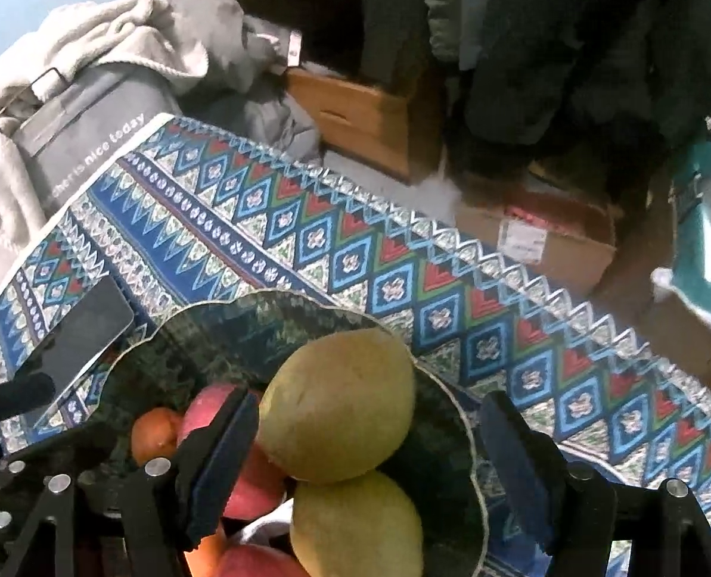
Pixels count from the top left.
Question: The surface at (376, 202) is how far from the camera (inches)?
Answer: 10.6

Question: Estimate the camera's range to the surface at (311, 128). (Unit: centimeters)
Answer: 79.3

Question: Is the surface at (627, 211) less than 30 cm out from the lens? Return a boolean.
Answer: False

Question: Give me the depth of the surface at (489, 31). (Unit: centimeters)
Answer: 29.0

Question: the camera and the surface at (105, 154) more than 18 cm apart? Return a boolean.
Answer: True

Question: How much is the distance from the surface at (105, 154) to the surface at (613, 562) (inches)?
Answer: 25.2

